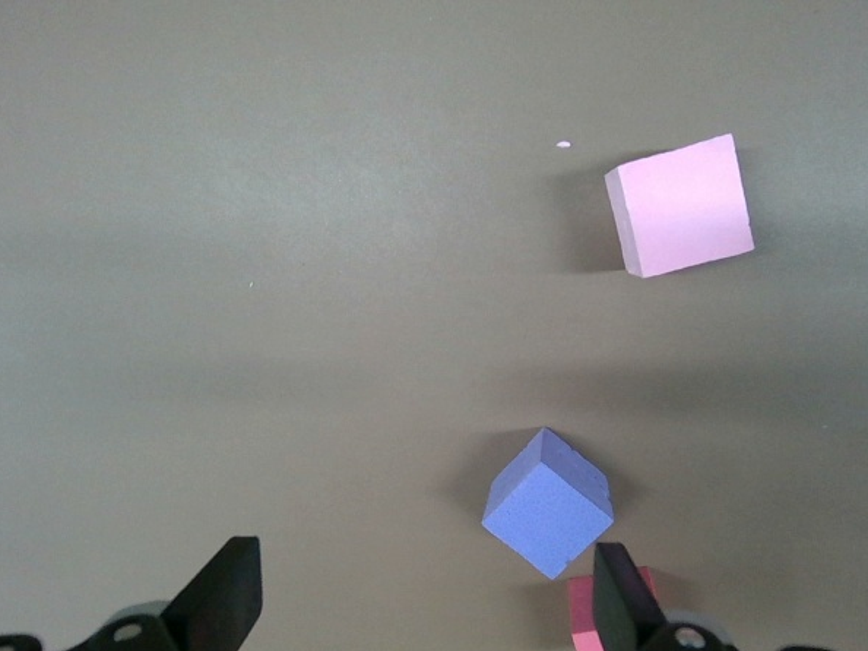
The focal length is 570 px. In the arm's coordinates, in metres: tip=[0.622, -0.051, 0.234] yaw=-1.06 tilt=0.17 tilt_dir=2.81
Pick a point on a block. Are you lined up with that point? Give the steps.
Block: pixel (678, 201)
Going straight down, the gripper lands at: (493, 376)
Gap right in the image ≈ 0.103 m
Gap up in the image ≈ 0.113 m
Image right, in the arm's axes = (cos(yaw), sin(yaw)) = (cos(-1.06), sin(-1.06)) = (0.489, -0.872)
Image up, in the arm's axes = (-sin(yaw), cos(yaw)) = (0.872, 0.489)
Move = gap right * image right + gap up * image up = 0.103 * (0.489, -0.872) + 0.113 * (0.872, 0.489) = (0.149, -0.035) m
Target = tip + move = (0.622, -0.051) + (0.149, -0.035) = (0.771, -0.086) m
Distance to move = sqrt(0.149^2 + (-0.035)^2) = 0.153 m
Lined up (within 0.02 m)? 0.153 >= 0.02, so no
